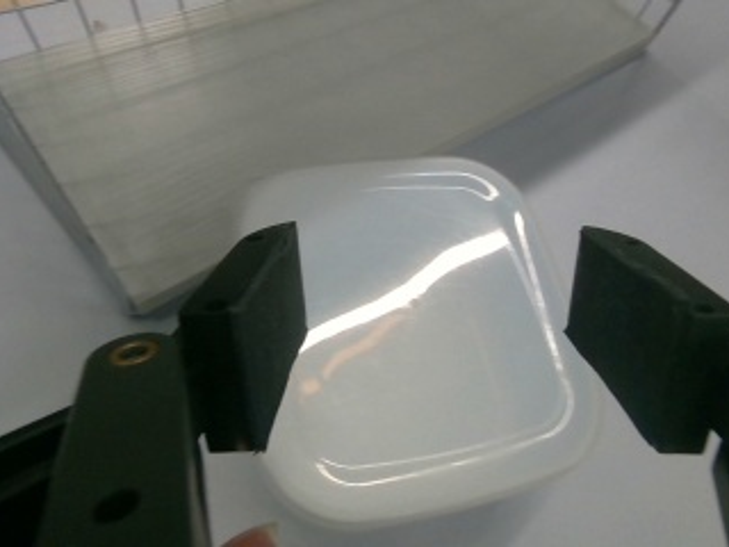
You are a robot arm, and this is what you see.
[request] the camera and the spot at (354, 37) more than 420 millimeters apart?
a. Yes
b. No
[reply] b.
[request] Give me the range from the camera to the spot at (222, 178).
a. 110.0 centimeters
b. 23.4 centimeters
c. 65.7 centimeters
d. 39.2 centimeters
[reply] b.
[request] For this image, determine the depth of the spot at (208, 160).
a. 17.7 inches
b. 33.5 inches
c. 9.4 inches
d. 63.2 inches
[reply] c.
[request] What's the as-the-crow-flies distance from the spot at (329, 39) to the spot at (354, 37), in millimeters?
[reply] 16 millimeters.
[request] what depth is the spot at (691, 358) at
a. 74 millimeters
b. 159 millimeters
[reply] a.
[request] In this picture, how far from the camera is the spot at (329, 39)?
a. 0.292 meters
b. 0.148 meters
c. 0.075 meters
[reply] a.
